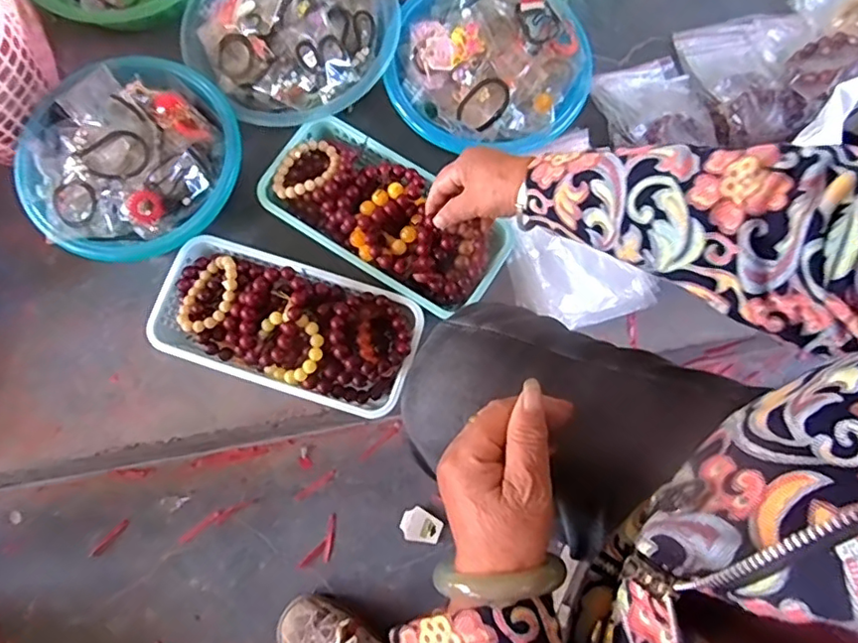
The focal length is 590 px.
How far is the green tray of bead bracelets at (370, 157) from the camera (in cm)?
62.5
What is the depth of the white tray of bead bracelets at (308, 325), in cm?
59.8
